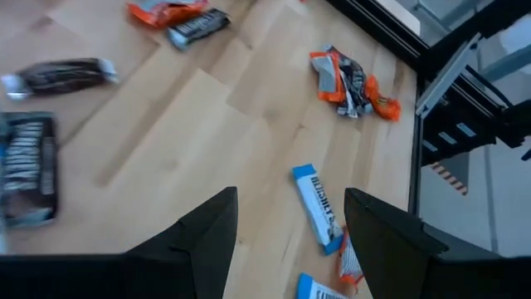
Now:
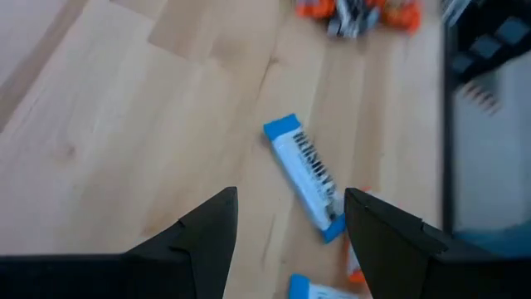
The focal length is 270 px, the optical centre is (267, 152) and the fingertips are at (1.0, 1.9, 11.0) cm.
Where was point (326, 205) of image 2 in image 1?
[328, 228]
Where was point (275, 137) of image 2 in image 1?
[299, 177]
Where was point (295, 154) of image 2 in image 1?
[311, 190]
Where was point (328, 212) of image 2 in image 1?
[329, 233]
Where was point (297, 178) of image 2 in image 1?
[311, 207]
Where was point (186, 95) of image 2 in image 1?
[245, 140]
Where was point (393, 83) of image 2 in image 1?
[378, 154]
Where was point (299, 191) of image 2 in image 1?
[311, 216]
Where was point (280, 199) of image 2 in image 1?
[297, 222]
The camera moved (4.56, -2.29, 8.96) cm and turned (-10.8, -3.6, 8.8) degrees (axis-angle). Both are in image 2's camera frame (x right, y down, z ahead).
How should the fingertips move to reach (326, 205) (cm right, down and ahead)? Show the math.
Match in image 1: (328, 228)
Lens distortion: small
Corrected for the turn = (328, 228) rotated by (10.8, 3.6, -8.8) degrees = (351, 165)
Parallax in y = 165 - 205 = -40 px
Pixels from centre = 165 - 152 = 13 px
Depth = (focal length * move down - pixels from centre * move ahead) / parallax = (270 * (-2.29) - 13 * 8.96) / (-40) = (-618.3 - 116.48) / (-40) = -734.78 / (-40) = 18.4 cm
Right of the camera = (x - centre x) * depth / focal length = (326 - 267) * 18.4 / 270 = 4.0 cm
Down from the camera = (y - centre y) * depth / focal length = (205 - 152) * 18.4 / 270 = 3.6 cm
Offset = (right, down, depth) - fingertips = (4.0, 3.6, 18.4) - (1.0, 1.9, 11.0) = (3.0, 1.7, 7.4) cm
Between the fingers? no
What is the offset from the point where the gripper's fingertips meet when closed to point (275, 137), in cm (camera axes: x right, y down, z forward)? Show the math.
Match in image 1: (299, 177)
Lens distortion: small
Corrected for the turn = (299, 177) rotated by (10.8, 3.6, -8.8) degrees = (316, 120)
Parallax in x = 316 - 275 = 41 px
Pixels from centre = 316 - 267 = 49 px
Depth = (focal length * move right - pixels from centre * move ahead) / parallax = (270 * 4.56 - 49 * 8.96) / 41 = (1231.2 - 439.04) / 41 = 792.16 / 41 = 19.3 cm
Right of the camera = (x - centre x) * depth / focal length = (275 - 267) * 19.3 / 270 = 0.6 cm
Down from the camera = (y - centre y) * depth / focal length = (137 - 152) * 19.3 / 270 = -1.1 cm
Offset = (right, down, depth) - fingertips = (0.6, -1.1, 19.3) - (1.0, 1.9, 11.0) = (-0.4, -3.0, 8.3) cm
Between the fingers? no
